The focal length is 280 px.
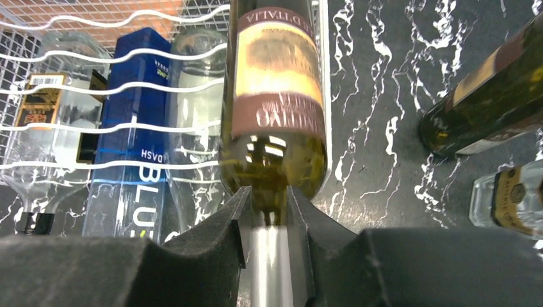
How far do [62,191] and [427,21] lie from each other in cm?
54.0

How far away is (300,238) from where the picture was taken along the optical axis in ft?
0.300

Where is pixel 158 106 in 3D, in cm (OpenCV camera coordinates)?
(-13.5, -5.9, 32.9)

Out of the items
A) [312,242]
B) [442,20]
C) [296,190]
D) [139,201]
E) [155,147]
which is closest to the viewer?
[312,242]

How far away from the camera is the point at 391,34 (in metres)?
0.397

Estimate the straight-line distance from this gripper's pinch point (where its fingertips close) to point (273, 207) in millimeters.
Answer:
18

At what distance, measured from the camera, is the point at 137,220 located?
292 mm

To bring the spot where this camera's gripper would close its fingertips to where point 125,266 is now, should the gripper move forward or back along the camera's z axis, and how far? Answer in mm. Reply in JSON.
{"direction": "back", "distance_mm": 118}

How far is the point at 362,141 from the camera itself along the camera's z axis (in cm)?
36.1

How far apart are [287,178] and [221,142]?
5.1 centimetres

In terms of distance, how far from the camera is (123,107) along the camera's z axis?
311 mm

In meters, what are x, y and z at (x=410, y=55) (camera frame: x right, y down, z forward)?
(0.194, -0.142, 0.387)

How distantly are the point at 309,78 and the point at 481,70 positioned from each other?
16.4 cm

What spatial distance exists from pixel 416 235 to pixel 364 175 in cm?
33.1

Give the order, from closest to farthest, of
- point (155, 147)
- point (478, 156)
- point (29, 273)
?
point (29, 273) → point (155, 147) → point (478, 156)

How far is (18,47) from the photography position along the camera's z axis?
432 mm

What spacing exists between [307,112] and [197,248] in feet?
0.409

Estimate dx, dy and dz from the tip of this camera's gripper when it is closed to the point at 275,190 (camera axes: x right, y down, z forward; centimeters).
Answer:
(0.4, 0.1, 1.5)

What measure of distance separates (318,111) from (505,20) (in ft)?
1.302

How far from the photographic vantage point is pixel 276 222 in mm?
161

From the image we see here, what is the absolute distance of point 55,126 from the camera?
0.303 meters

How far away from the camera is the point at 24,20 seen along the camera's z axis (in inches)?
12.84

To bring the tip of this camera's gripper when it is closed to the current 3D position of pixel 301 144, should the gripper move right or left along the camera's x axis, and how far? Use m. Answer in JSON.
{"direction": "right", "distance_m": 0.020}

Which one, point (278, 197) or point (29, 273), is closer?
point (29, 273)

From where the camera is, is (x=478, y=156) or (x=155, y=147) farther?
(x=478, y=156)

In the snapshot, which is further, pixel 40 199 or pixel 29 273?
pixel 40 199

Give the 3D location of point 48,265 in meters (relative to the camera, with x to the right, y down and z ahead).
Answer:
(-0.025, 0.012, 0.031)
